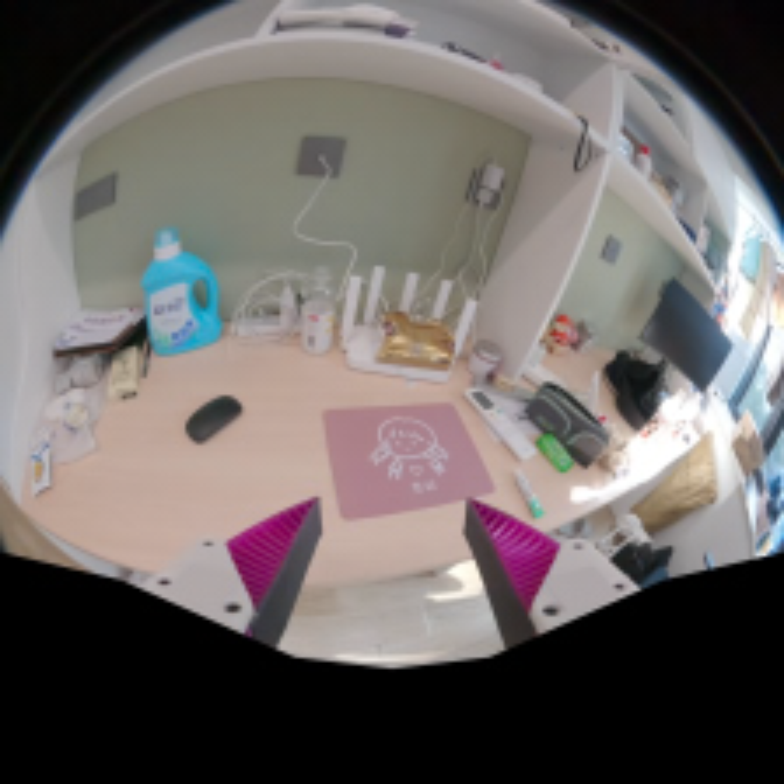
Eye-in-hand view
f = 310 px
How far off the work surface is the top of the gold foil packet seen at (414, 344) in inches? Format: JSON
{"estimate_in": 4.4}
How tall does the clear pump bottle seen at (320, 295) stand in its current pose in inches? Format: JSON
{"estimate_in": 6.9}
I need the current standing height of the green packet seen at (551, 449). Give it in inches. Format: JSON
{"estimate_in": 0.9}
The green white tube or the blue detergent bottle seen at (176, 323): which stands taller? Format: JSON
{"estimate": "blue detergent bottle"}
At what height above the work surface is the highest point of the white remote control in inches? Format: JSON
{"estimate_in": 0.8}
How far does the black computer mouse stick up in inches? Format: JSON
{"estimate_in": 0.9}
